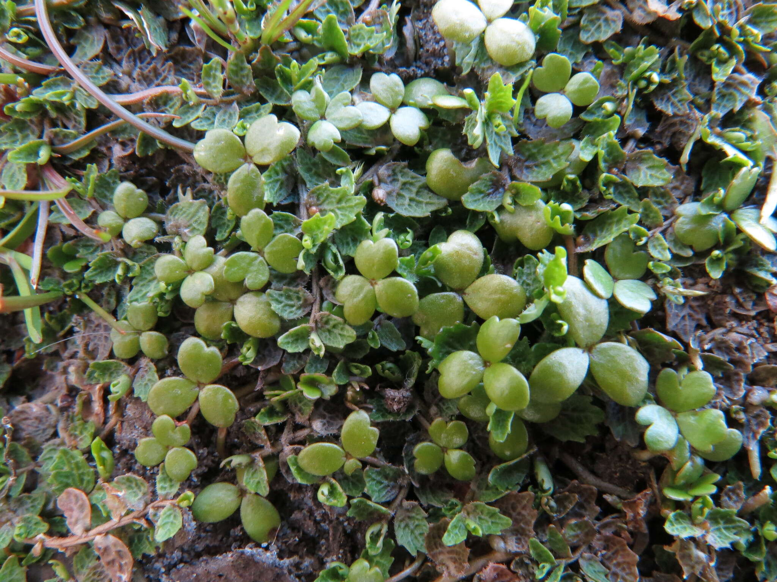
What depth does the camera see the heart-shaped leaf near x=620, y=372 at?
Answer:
4.5 centimeters
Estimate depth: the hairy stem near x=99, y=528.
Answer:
5.1 centimeters
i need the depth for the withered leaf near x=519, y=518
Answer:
4.8 centimeters
